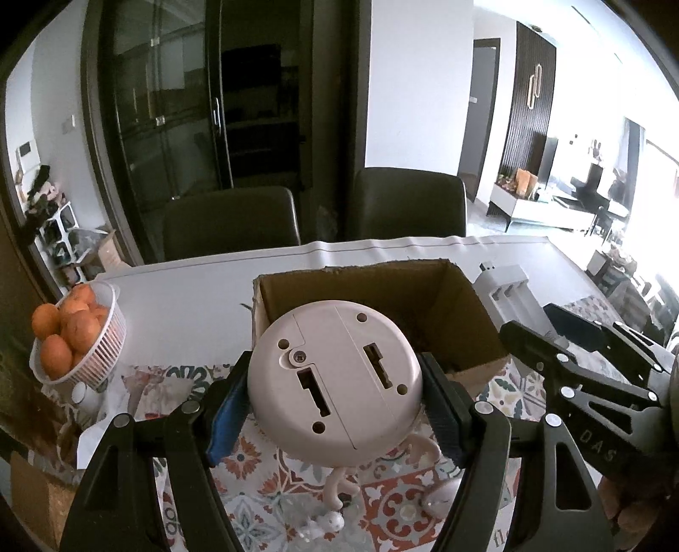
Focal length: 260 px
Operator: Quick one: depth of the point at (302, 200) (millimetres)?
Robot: 1584 millimetres
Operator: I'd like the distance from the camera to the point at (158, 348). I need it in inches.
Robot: 14 inches
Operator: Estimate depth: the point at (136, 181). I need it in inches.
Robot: 44 inches
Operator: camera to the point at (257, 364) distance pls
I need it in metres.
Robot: 0.09 metres
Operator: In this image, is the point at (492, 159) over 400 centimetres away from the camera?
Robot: nope
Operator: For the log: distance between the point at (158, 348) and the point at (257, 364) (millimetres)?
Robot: 390 millimetres
